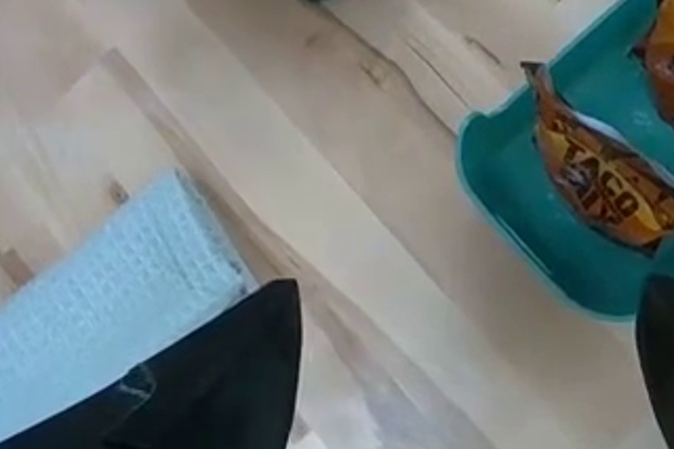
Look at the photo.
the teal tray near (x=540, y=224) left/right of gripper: right
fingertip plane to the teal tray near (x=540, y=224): 19.8 cm
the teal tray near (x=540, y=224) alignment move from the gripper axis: 4.5 cm to the right, 6.7 cm down
